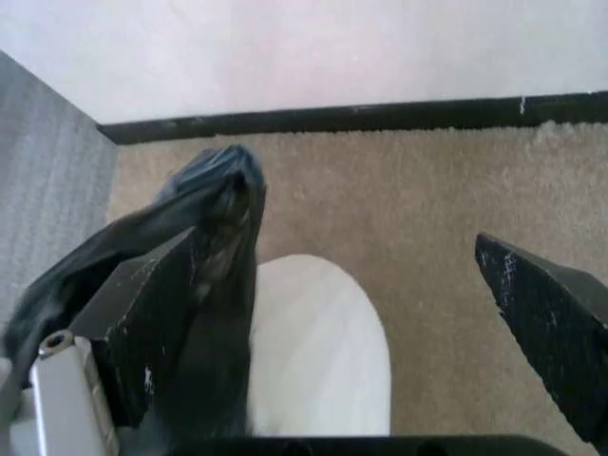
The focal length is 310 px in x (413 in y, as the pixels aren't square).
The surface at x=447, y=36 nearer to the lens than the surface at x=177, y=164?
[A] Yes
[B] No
[A] Yes
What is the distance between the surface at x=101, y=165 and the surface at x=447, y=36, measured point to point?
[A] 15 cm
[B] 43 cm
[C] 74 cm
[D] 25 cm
[C] 74 cm
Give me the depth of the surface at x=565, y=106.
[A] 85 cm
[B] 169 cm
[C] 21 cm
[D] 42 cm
[D] 42 cm
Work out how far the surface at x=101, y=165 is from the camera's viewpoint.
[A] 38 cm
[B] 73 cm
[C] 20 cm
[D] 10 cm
[B] 73 cm
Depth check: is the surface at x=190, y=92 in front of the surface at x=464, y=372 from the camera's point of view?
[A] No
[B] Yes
[A] No
